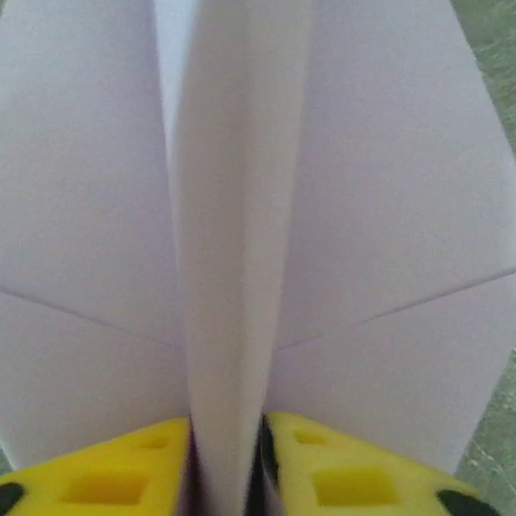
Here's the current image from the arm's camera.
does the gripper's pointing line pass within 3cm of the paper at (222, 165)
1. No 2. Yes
1.
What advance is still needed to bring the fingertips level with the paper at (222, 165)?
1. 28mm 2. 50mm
1.
